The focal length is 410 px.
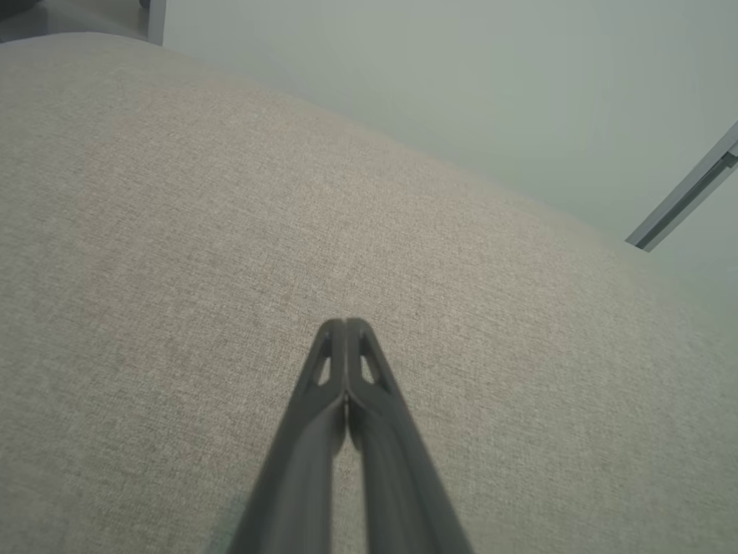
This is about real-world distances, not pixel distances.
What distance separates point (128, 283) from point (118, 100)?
0.628 feet

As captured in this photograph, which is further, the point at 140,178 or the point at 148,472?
the point at 140,178

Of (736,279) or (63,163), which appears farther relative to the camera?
(736,279)

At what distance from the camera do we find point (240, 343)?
185 millimetres

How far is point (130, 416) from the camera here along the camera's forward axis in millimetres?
149

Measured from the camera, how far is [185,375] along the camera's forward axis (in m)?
0.167

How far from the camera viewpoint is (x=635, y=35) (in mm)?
636

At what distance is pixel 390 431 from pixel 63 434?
0.136 meters

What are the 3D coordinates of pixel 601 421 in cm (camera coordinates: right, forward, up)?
(13.5, 23.6, -8.4)

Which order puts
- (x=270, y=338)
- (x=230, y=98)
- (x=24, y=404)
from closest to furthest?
1. (x=24, y=404)
2. (x=270, y=338)
3. (x=230, y=98)

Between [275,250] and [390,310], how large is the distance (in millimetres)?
74

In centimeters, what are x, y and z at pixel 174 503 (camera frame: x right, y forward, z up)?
(-6.9, 13.7, -8.1)

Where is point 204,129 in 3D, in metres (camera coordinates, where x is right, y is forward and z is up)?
(-0.124, 0.309, 0.111)

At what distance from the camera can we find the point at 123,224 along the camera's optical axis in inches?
8.20

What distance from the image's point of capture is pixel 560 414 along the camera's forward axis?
22.9cm

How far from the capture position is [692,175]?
29.84 inches

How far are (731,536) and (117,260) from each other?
0.356 meters

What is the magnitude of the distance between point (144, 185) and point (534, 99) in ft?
2.207

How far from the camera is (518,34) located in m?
0.653

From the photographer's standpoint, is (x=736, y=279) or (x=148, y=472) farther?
(x=736, y=279)

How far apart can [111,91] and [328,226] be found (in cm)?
20.7

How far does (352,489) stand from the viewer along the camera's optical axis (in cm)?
16.2

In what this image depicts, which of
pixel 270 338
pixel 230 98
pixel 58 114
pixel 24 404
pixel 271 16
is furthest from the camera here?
pixel 271 16
